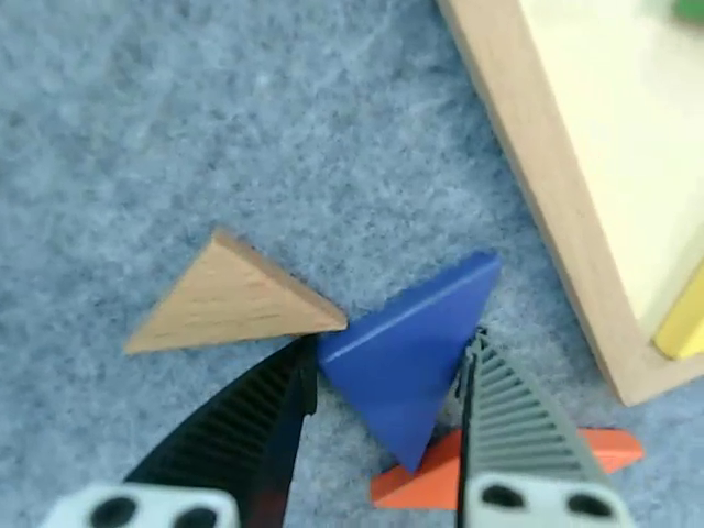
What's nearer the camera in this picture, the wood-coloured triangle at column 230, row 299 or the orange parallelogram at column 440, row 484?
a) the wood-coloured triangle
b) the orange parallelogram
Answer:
a
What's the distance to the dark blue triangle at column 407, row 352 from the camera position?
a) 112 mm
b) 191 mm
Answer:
a
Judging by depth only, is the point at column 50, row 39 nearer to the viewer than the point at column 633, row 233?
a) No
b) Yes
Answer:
b
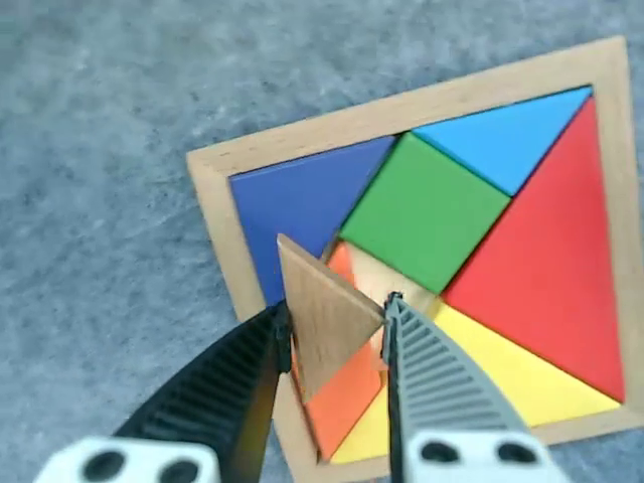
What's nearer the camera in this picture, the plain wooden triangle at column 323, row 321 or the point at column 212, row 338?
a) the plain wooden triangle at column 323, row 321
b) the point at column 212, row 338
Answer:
a
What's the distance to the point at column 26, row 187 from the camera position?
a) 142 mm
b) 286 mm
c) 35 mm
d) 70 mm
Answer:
a
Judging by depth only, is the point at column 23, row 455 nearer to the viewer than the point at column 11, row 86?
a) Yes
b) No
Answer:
b
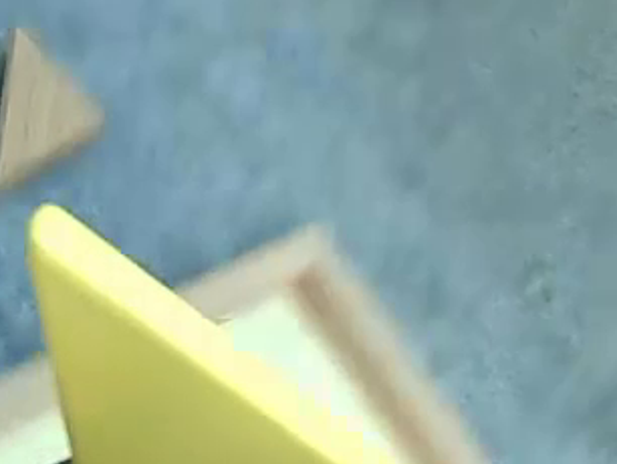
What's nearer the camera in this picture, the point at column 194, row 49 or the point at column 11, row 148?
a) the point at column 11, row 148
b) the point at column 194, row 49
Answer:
a
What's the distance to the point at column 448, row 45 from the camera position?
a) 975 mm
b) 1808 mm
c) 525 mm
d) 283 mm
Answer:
d
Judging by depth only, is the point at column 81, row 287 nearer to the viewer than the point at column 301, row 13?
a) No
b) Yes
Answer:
b
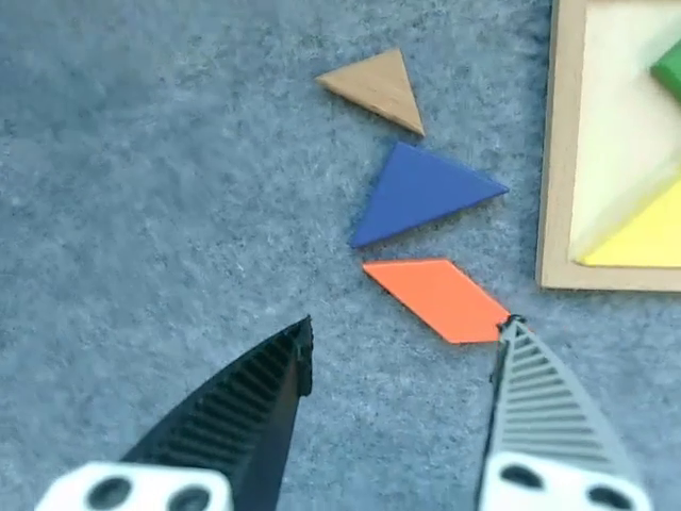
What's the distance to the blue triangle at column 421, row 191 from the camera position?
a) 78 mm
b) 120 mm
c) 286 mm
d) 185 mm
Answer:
d
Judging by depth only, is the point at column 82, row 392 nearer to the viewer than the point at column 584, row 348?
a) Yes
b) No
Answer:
b
